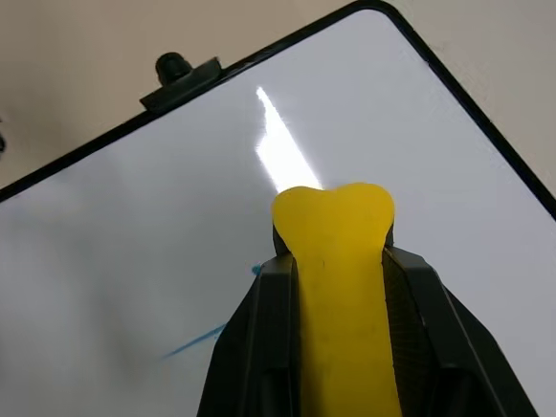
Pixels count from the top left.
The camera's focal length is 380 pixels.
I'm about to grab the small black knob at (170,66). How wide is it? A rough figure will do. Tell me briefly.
About 0.01 m, judging by the image.

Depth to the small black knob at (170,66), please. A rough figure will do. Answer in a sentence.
It's roughly 0.14 m from the lens.

